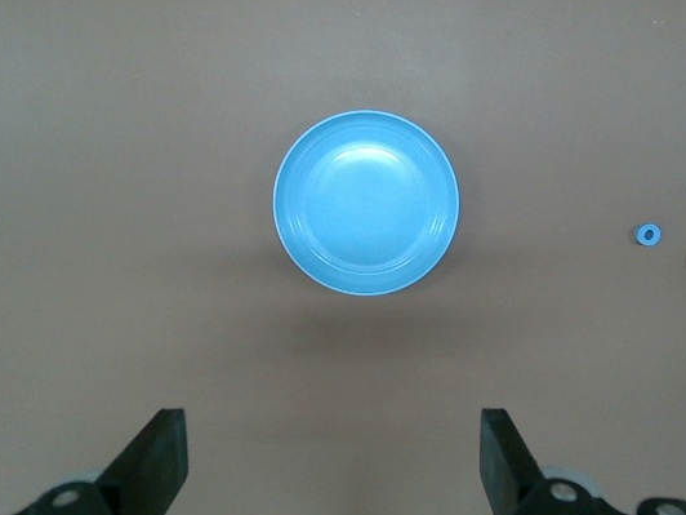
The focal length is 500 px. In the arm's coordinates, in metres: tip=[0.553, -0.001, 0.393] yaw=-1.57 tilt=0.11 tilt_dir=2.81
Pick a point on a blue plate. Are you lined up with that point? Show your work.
Blue plate: pixel (366, 199)
Spot straight below the gripper: (369, 218)
Error right in the picture ≈ -0.003 m
Error up in the picture ≈ 0.021 m
Picture right, in the arm's axes = (cos(yaw), sin(yaw)) = (cos(-1.57), sin(-1.57)) = (0.001, -1.000)
Picture up, in the arm's axes = (-sin(yaw), cos(yaw)) = (1.000, 0.001)
Move = error right * picture right + error up * picture up = -0.003 * (0.001, -1.000) + 0.021 * (1.000, 0.001) = (0.021, 0.003) m
Target = tip + move = (0.553, -0.001) + (0.021, 0.003) = (0.574, 0.002) m
Length of the move = sqrt(0.021^2 + 0.003^2) = 0.021 m
Lined up (within 0.02 m)? 0.021 >= 0.02, so no
